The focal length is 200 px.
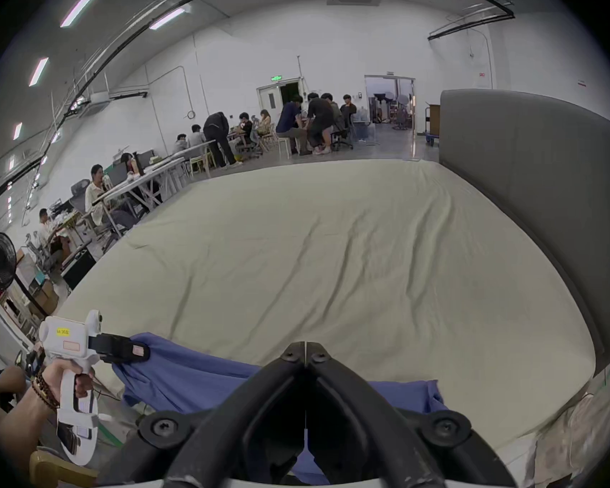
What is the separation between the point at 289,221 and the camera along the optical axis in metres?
0.68

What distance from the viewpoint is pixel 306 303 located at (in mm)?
395

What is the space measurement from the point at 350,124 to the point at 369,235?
481.3 centimetres

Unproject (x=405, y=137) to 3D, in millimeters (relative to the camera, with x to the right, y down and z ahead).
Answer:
(3104, -3344, 5303)

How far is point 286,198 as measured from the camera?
85.8 centimetres

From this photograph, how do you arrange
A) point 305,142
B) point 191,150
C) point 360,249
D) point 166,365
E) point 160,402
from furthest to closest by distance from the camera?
point 305,142, point 191,150, point 360,249, point 166,365, point 160,402

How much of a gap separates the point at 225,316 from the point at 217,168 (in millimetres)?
5125

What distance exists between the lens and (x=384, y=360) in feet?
0.90

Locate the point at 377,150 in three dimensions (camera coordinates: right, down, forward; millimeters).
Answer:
(1542, -2022, 3918)

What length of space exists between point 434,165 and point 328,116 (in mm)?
2981

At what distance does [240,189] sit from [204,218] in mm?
317

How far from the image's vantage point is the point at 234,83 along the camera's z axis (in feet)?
17.19

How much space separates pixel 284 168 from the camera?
131.7 cm

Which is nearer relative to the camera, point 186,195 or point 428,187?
point 428,187

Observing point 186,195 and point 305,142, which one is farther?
point 305,142

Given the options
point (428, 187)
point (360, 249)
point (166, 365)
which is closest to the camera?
point (166, 365)

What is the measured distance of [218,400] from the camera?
0.24 m

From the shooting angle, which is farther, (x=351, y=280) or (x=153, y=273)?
(x=153, y=273)

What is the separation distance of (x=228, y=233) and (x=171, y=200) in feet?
3.07

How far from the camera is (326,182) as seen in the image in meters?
0.96

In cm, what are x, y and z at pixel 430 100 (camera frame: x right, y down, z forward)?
(419.9, -491.1, 489.3)

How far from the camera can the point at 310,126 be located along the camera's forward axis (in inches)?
138.96

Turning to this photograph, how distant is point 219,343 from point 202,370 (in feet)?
0.21
